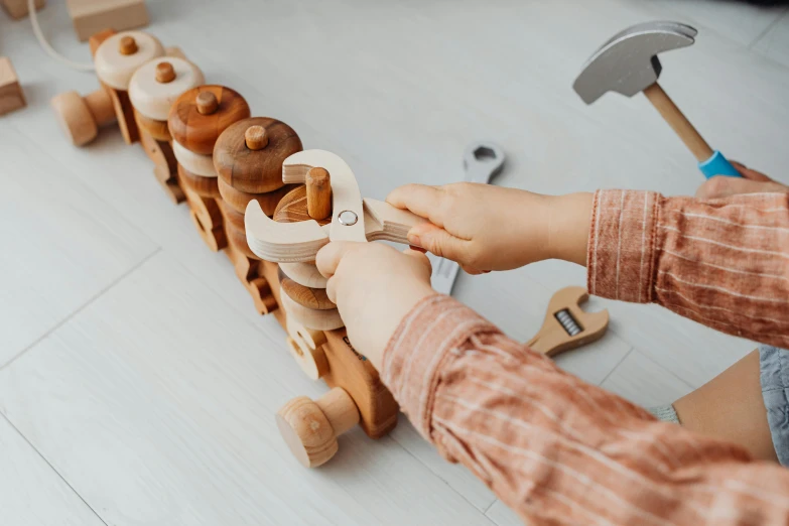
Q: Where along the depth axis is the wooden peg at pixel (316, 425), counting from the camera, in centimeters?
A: 64.1 cm
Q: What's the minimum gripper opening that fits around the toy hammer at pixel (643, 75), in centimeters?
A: 8.2 cm
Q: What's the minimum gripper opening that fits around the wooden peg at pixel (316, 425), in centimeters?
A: 3.9 cm
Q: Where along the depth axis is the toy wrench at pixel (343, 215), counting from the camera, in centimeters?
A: 57.8 cm
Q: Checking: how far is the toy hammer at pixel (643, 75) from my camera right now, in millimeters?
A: 712 mm
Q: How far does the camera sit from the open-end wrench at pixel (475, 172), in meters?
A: 0.795 m
